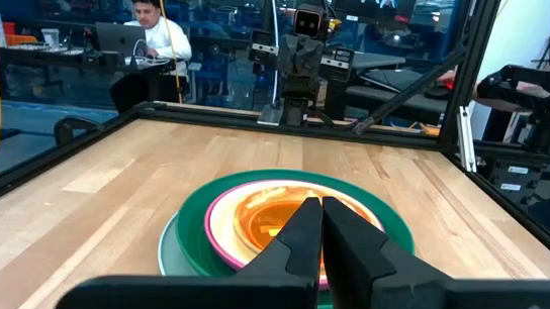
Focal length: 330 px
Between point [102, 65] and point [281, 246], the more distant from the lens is point [102, 65].
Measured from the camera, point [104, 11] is 2.908 m away.
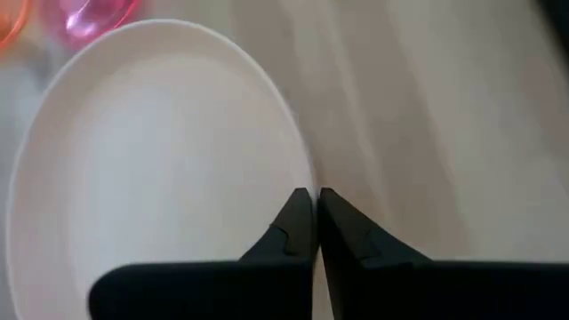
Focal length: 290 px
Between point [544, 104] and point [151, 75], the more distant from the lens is point [544, 104].
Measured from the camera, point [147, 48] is 0.170 m away.
